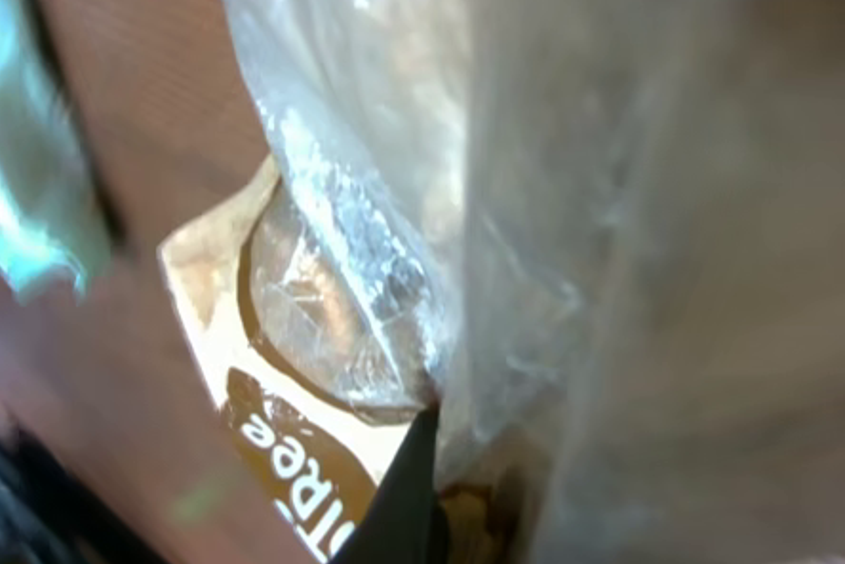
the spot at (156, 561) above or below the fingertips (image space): below
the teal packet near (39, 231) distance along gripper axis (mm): 121
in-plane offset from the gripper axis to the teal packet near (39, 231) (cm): 16 left, 2 down
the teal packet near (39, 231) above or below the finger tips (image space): above
